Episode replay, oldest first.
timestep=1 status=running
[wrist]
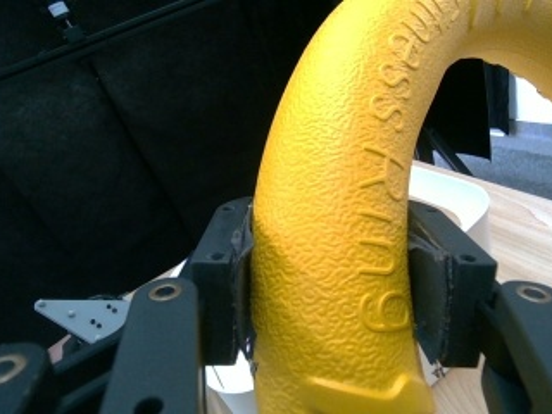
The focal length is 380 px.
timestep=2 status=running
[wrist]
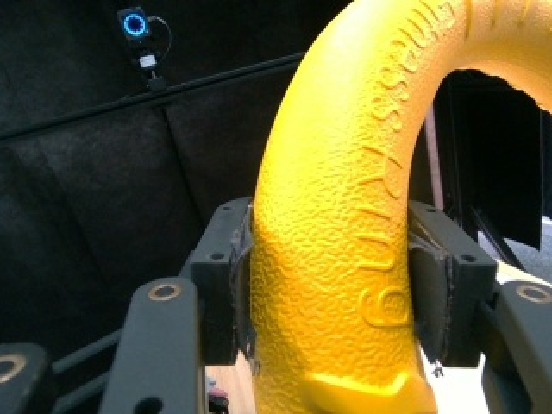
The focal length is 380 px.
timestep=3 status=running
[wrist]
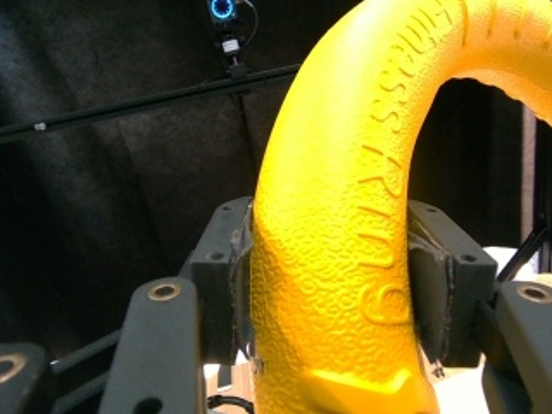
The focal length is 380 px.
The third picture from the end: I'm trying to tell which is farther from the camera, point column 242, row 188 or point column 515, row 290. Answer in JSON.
{"estimate": "point column 242, row 188"}
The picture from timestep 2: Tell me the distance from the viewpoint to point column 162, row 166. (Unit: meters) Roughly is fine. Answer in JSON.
{"estimate_m": 1.30}
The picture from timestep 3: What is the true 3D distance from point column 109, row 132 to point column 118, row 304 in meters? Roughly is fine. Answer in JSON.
{"estimate_m": 0.60}
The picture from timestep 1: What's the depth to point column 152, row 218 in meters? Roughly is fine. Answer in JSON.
{"estimate_m": 1.41}
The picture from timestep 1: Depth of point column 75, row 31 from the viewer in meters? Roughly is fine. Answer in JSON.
{"estimate_m": 1.06}
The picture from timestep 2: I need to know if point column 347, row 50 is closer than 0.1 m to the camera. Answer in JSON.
{"estimate": true}
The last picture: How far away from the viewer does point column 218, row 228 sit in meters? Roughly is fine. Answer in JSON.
{"estimate_m": 0.09}
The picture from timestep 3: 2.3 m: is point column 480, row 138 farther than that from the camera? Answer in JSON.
{"estimate": false}
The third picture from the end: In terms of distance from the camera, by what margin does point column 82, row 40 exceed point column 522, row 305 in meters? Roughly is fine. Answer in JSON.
{"estimate_m": 1.01}
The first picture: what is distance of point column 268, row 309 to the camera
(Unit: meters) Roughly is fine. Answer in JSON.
{"estimate_m": 0.08}
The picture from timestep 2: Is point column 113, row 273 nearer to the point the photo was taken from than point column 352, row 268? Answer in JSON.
{"estimate": false}
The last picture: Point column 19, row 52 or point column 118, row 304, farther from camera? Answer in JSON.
{"estimate": "point column 118, row 304"}
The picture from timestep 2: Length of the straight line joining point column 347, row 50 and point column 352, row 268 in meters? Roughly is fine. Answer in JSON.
{"estimate_m": 0.05}
